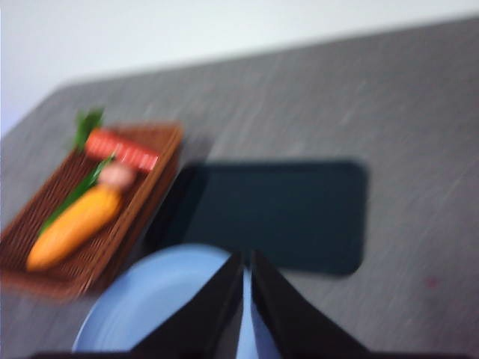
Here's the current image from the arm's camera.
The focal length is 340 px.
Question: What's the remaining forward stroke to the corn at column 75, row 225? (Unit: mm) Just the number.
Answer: 286

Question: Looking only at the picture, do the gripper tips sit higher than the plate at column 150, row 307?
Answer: Yes.

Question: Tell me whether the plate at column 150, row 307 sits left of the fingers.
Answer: Yes.

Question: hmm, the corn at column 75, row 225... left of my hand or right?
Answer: left

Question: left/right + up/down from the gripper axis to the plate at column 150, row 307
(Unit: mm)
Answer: left 106; down 197

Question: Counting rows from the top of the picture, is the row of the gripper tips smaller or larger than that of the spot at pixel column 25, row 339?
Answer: Smaller.

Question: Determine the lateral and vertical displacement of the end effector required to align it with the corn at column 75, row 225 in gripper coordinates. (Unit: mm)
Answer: left 221; down 145

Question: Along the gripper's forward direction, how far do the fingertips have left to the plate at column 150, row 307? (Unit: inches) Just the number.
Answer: 7.7

